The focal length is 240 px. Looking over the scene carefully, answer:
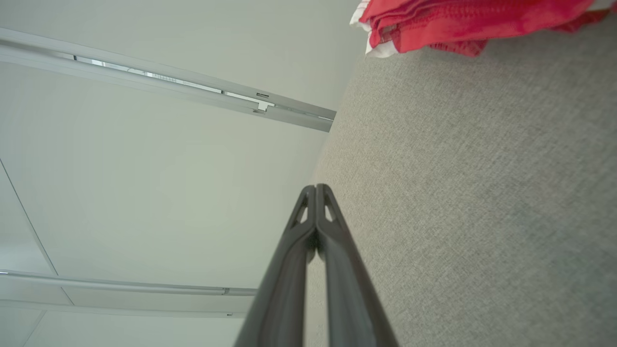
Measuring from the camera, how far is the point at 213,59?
2.040 feet

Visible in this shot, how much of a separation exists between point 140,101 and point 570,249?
0.83 m

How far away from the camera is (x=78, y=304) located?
3.679ft

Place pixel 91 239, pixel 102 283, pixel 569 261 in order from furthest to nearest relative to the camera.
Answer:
pixel 102 283 > pixel 91 239 > pixel 569 261

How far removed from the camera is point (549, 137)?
0.356 ft

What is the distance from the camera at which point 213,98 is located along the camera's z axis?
2.190 feet

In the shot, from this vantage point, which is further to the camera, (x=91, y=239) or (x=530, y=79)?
(x=91, y=239)

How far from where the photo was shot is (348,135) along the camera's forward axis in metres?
0.33

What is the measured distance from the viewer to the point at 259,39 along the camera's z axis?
0.61m

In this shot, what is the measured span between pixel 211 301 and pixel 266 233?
548 mm

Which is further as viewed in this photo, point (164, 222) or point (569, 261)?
point (164, 222)

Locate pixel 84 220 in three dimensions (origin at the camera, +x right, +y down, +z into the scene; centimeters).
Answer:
(-83.7, 18.2, 86.2)

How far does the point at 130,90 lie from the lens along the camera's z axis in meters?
0.63

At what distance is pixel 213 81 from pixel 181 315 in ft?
3.91

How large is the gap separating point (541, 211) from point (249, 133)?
0.72m

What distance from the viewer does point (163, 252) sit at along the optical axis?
3.321 ft

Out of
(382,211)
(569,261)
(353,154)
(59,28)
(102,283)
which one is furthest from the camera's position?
(102,283)

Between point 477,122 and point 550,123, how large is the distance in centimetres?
3.8

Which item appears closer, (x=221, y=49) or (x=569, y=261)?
(x=569, y=261)

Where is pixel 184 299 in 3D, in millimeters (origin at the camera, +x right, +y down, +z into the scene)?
(-618, 640, 1176)

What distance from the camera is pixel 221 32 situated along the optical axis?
0.59 meters

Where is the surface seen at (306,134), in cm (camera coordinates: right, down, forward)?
(-0.5, -12.3, 77.5)

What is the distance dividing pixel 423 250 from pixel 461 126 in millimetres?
89
